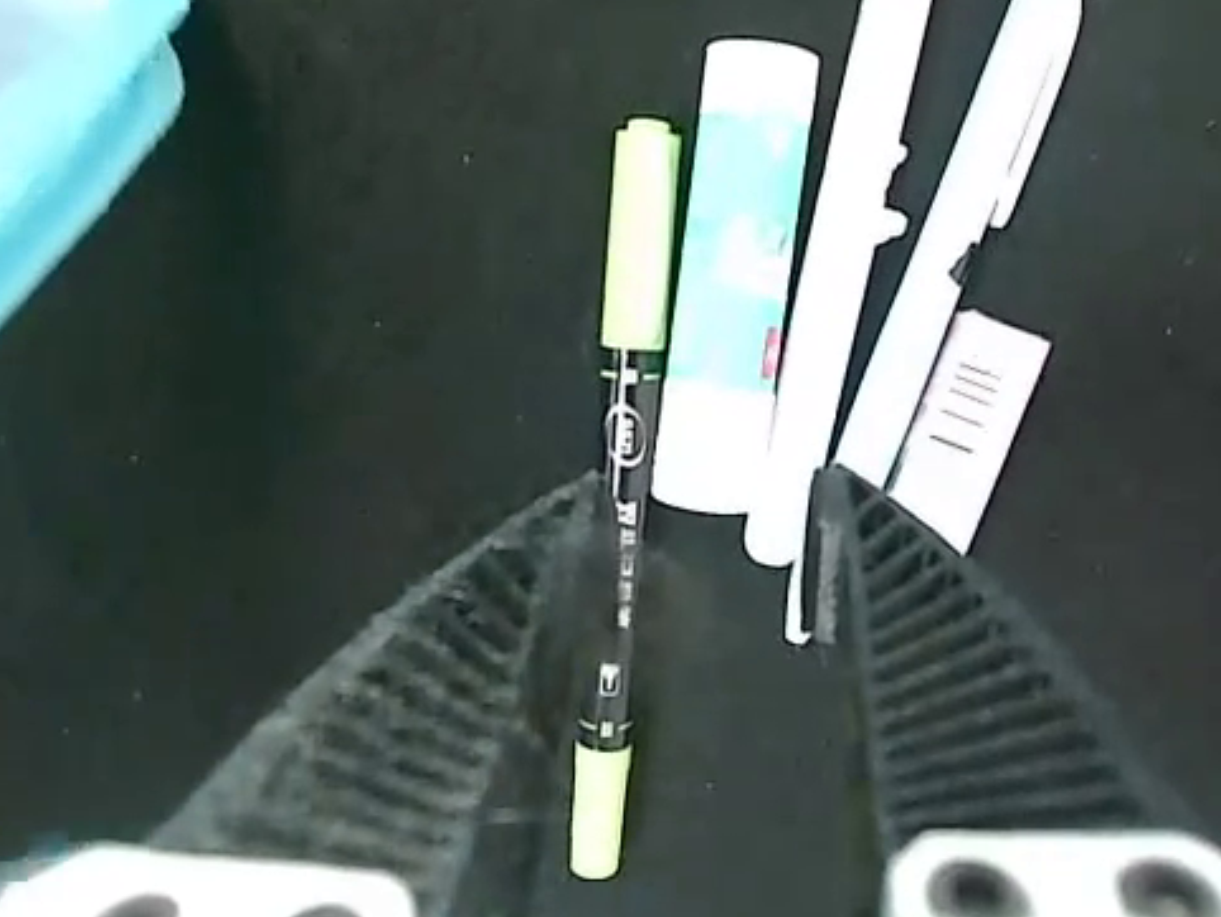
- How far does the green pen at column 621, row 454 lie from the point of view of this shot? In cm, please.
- 20.7 centimeters
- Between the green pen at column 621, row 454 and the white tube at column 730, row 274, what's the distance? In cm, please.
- 3.8 centimeters
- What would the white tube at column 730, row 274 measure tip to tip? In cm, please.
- 8.3 centimeters
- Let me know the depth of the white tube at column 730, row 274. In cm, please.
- 19.9 centimeters
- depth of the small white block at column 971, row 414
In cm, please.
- 21.9 centimeters
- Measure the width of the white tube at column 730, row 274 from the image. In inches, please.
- 0.8 inches
